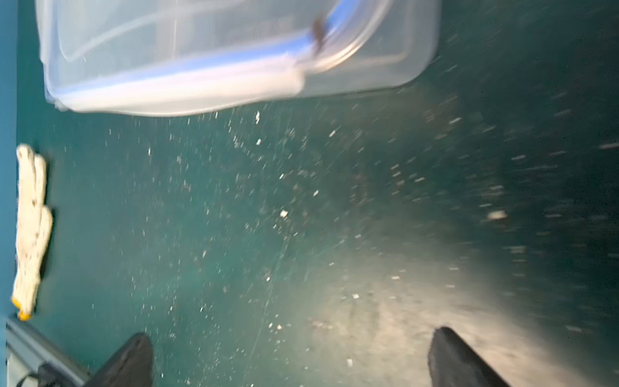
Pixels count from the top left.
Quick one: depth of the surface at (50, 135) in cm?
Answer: About 42.1 centimeters
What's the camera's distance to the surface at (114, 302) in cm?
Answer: About 32.2 centimeters
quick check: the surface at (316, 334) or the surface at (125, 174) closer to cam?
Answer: The surface at (316, 334)
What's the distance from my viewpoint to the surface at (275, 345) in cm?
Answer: About 20.9 centimeters
